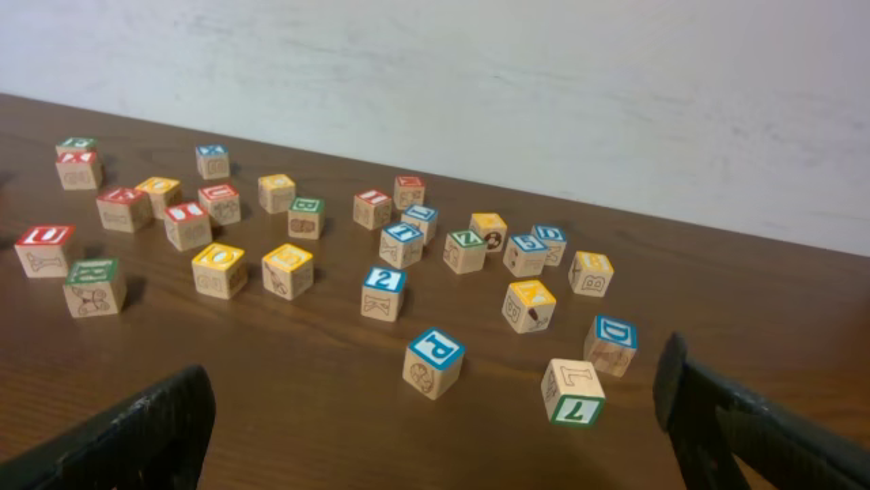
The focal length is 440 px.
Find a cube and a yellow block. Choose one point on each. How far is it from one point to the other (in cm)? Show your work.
Cube: pixel (530, 301), depth ≈ 36.1 cm
Yellow block: pixel (219, 256), depth ≈ 34.9 cm
Offset in the image plane ≈ 25.2 cm
Depth offset = 36.1 − 34.9 = 1.2 cm
Total distance = √(offset in the image plane² + depth offset²) = √(25.2² + 1.2²) = 25.2 cm
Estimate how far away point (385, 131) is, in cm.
61.0
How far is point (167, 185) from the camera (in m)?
0.434
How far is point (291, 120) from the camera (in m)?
0.622
